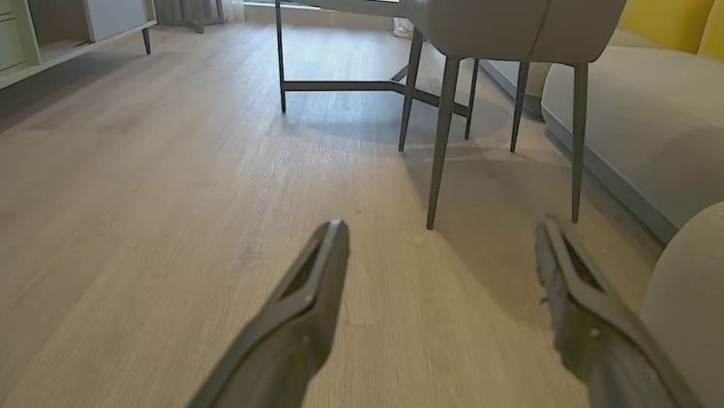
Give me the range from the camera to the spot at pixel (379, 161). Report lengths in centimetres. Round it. approx. 149 cm
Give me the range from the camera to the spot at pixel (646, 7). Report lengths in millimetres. approx. 1894 mm
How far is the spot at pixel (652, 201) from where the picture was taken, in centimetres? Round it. approx. 101 cm
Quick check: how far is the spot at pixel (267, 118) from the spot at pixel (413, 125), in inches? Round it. approx. 21 in
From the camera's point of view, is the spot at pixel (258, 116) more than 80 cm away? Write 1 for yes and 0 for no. 1
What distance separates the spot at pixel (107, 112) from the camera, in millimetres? approx. 1858 mm
